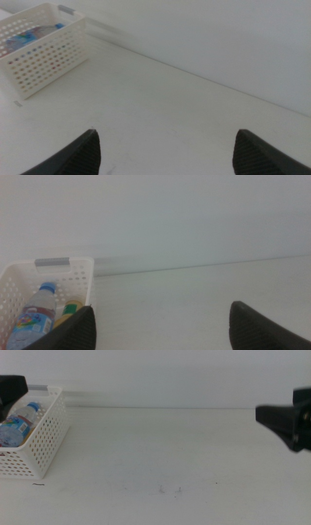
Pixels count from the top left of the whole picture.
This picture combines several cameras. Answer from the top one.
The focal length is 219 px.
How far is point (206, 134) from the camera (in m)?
0.509
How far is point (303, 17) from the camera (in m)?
0.420
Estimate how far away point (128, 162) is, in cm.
45.3
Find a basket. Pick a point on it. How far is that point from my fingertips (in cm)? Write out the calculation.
Where the fingertips would meet: at (166, 147), depth ≈ 11.9 cm
Basket: at (46, 55), depth ≈ 56.8 cm
Ahead = object depth − fingertip depth = 56.8 − 11.9 = 44.9 cm
Right of the fingertips ≈ -28.0 cm
Down from the fingertips ≈ -11.7 cm
Distance = √(ahead² + right² + down²) = √(44.9² + (-28.0)² + (-11.7)²) = 54.2 cm
